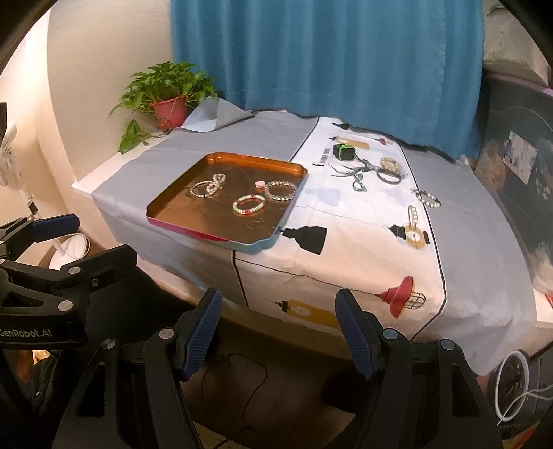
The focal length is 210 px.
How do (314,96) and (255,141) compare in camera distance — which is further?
(314,96)

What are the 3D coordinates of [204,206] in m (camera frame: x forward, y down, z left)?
(0.369, -0.034, 0.128)

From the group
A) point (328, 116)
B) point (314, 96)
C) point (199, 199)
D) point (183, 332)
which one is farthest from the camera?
point (328, 116)

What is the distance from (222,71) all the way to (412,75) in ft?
2.350

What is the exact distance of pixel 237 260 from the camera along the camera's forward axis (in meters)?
0.310

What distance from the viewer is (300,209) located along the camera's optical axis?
0.357 m

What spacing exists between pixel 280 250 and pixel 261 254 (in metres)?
0.027

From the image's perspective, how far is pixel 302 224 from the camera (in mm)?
331

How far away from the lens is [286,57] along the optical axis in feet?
2.090

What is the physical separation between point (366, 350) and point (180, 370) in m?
0.070

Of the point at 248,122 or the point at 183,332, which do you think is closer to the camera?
the point at 183,332

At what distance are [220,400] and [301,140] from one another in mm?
859

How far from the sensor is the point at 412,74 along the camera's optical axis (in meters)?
0.451

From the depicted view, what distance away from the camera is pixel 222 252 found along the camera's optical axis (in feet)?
1.029

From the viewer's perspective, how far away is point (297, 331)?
1.765 ft

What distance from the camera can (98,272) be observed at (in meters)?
0.079

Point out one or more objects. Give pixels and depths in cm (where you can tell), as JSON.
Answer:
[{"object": "gold chain watch", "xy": [413, 223]}, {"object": "potted plant", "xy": [165, 96], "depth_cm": 63.4}, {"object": "clear bead bracelet", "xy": [281, 190]}, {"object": "orange tray", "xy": [172, 193], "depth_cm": 40.0}, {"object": "green watch", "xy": [343, 151], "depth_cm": 48.8}]

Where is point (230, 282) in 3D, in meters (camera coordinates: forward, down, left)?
(0.369, 0.104, 0.084)
